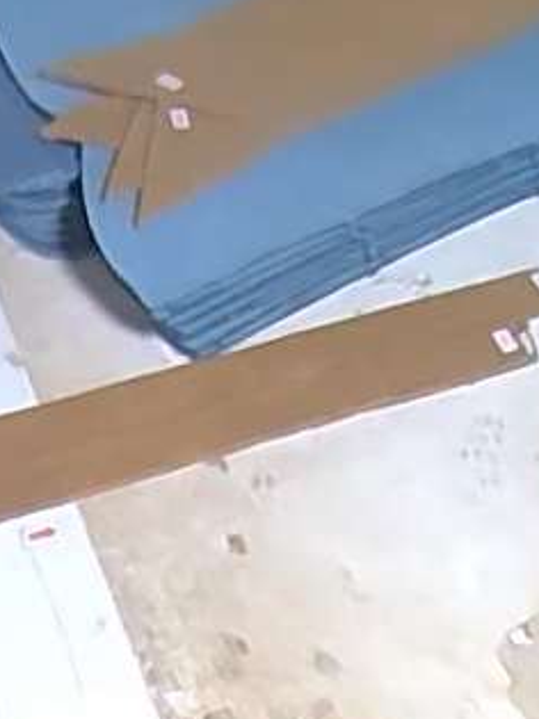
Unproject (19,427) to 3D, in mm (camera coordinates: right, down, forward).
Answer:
(-73, 20, 380)

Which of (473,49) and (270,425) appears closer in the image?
(270,425)

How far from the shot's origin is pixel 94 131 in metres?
0.413

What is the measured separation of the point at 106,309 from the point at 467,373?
11.5 cm

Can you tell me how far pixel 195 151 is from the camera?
1.341 ft

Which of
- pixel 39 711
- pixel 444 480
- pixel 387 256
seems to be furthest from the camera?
pixel 387 256

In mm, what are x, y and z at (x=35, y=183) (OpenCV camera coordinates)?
(-72, -54, 402)

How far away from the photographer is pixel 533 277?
426 millimetres

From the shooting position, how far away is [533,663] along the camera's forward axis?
345 millimetres

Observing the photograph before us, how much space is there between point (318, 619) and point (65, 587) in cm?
6.9

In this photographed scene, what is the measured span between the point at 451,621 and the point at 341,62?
188mm

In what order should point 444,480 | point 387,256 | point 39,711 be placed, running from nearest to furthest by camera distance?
point 39,711
point 444,480
point 387,256

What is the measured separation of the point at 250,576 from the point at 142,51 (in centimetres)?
18.2

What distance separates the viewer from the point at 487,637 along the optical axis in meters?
0.348

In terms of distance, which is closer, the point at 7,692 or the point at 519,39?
the point at 7,692

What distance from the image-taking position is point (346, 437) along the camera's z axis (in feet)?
1.274

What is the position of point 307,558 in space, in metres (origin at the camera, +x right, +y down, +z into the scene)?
(0.010, 0.055, 0.361)

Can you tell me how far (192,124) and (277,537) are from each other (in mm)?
136

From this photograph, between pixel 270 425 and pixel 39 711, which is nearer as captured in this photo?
pixel 39 711

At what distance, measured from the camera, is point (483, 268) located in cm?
42.9

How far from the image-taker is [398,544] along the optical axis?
365 mm

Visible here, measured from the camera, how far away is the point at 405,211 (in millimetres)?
416

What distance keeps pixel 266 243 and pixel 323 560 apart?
3.81 inches
